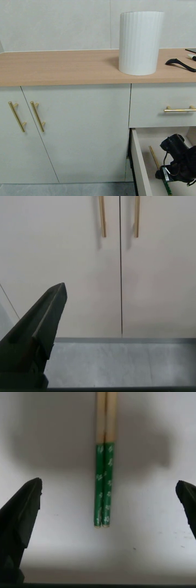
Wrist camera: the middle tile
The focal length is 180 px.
The range from the camera to the cabinet doors @ (121,261) is 53.9 cm.
The estimated distance from the spot at pixel (99,312) to the cabinet doors @ (121,261) is 23.4 cm.
For the spot at pixel (67,270) versus the spot at pixel (78,302), the deeper object is the spot at pixel (78,302).
As the crow flies, the spot at pixel (78,302) to the spot at pixel (28,253) is 22.9 cm.
Between the spot at pixel (145,289) and the spot at pixel (9,213), the object deeper in the scene is the spot at pixel (145,289).
In this image, the depth of the spot at pixel (28,253) is roughly 55.6 cm.
Looking through the camera, the spot at pixel (99,312) is about 69.1 cm away.
The spot at pixel (34,256) appears at a camera distance of 55.9 cm.
